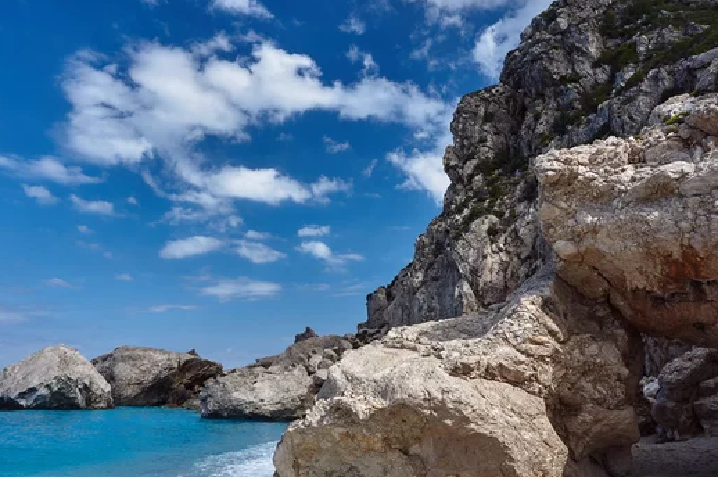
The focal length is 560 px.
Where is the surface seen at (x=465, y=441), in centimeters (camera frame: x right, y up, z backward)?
(185, -353, -971)

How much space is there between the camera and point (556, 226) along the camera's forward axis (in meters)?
11.1

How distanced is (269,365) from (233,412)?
12598mm

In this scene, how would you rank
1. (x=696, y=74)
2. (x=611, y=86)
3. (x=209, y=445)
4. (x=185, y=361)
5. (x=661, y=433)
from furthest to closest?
(x=185, y=361), (x=611, y=86), (x=696, y=74), (x=209, y=445), (x=661, y=433)

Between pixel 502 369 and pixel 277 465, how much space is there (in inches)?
184

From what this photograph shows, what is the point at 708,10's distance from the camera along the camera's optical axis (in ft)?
179

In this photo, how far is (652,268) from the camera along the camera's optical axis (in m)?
10.3

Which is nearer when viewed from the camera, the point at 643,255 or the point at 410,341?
the point at 643,255

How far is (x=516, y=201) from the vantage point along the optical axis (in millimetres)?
48574

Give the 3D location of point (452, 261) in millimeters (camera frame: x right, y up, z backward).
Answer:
(8675, -2127, -51766)

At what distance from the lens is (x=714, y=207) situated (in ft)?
31.2

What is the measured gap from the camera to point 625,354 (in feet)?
38.3

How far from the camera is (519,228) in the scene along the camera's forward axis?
4569cm

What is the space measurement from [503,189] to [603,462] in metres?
42.1

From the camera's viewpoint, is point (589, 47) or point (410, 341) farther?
point (589, 47)

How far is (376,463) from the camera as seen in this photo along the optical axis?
1009cm

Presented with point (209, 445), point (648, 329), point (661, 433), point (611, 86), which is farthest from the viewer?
point (611, 86)

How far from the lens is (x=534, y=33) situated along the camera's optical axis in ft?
202

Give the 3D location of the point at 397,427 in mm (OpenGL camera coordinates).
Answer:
(678, -3357, -9904)

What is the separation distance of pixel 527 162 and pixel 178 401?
45.3 metres

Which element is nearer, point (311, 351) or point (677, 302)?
point (677, 302)

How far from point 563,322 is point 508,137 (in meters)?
50.2

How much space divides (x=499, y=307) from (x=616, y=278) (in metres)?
3.14
